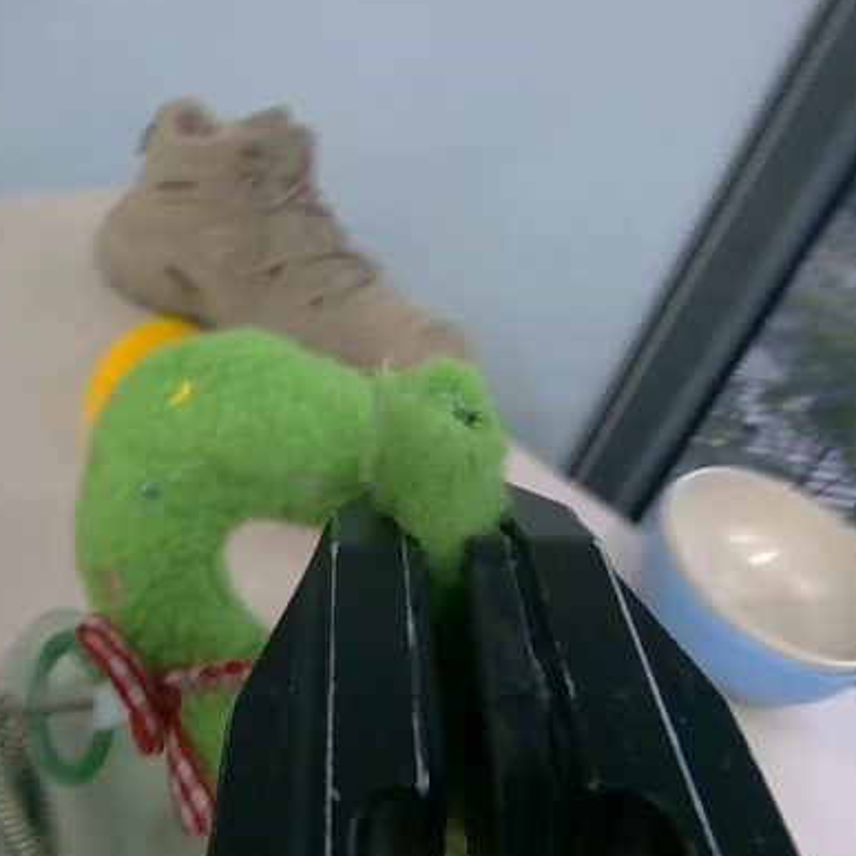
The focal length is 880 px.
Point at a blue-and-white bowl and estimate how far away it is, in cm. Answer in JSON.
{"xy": [770, 587], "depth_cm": 46.3}
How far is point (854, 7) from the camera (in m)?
0.525
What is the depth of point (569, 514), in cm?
8.3
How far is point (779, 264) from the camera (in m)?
0.600
